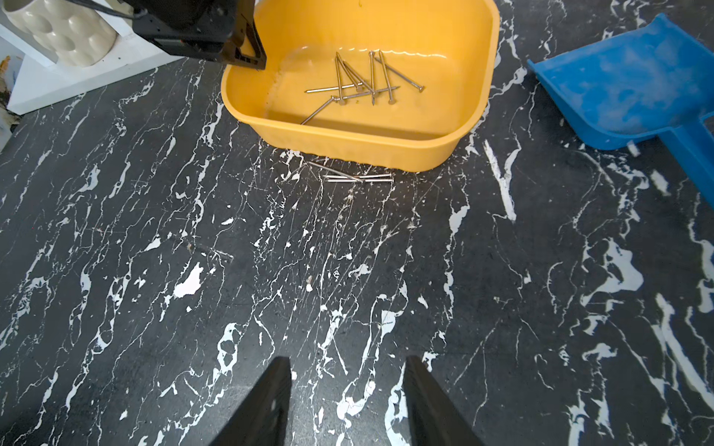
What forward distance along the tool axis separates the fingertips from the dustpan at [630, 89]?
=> About 19.8 centimeters
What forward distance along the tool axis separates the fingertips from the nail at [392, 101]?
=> About 24.6 centimeters
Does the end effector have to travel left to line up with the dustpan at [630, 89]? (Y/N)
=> N
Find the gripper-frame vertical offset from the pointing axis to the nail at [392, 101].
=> 7.9 centimeters up
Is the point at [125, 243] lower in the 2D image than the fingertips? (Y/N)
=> N
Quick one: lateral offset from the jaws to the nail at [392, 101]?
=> 4.9 centimeters to the right
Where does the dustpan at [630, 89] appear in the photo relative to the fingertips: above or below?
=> Above
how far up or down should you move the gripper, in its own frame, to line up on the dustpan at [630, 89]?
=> 9.0 centimeters up
